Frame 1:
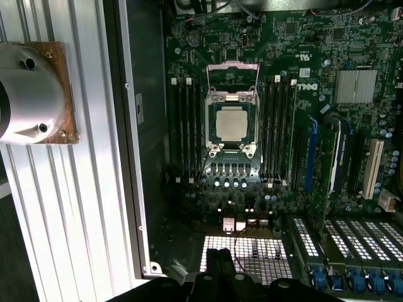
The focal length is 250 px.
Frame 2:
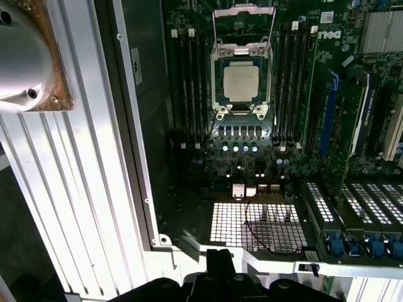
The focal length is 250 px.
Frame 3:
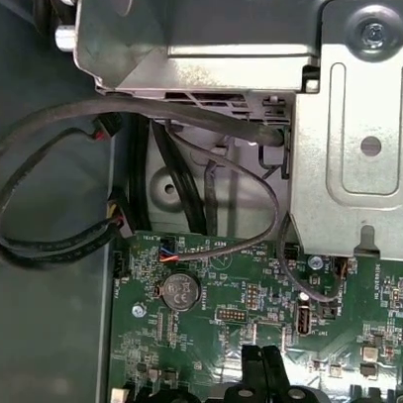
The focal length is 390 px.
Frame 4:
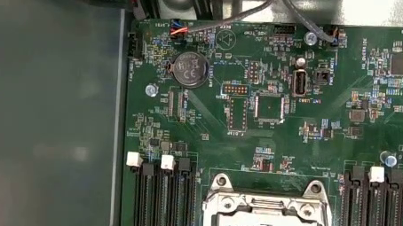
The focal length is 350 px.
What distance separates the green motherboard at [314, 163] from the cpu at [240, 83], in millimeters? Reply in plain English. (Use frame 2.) That's roughly 159 mm.
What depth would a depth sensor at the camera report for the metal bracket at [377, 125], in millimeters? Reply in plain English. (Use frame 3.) That's 123 mm.
